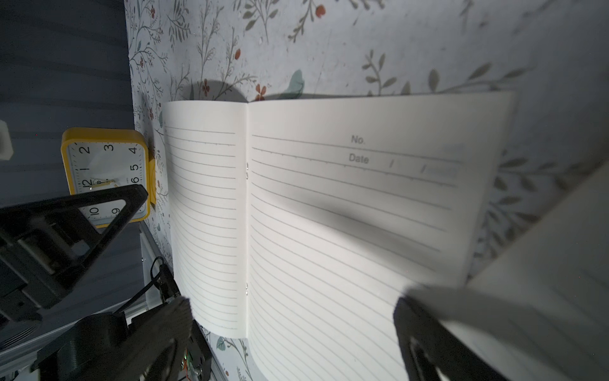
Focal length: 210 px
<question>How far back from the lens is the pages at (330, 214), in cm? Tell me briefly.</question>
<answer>Roughly 11.7 cm.</answer>
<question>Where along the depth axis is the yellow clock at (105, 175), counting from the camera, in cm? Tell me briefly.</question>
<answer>32.8 cm or so.</answer>
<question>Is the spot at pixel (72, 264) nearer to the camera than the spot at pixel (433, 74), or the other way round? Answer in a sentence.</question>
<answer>The spot at pixel (433, 74) is the nearer one.</answer>
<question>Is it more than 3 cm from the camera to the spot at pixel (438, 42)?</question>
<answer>Yes.</answer>
